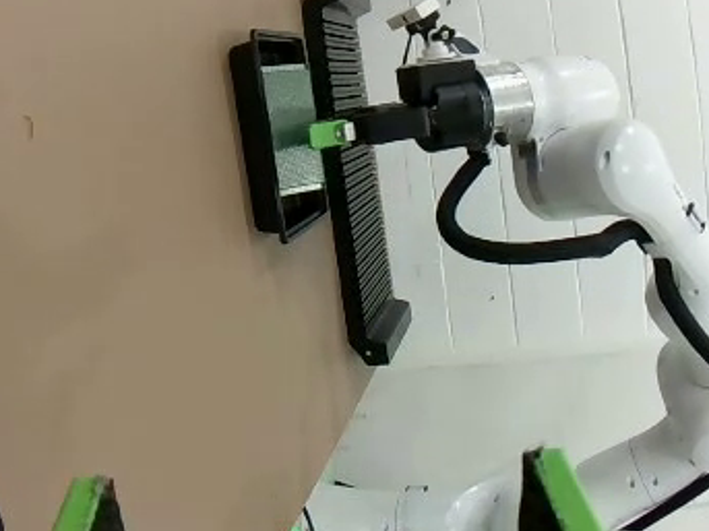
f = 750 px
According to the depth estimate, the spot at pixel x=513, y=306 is 6.9 ft from the camera.
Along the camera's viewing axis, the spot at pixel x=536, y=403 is 7.0 ft out.
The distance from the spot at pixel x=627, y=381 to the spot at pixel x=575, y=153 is 5.1 ft.
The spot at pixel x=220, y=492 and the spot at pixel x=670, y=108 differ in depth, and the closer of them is the spot at pixel x=220, y=492.
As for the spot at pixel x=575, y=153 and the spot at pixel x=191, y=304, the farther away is the spot at pixel x=575, y=153.
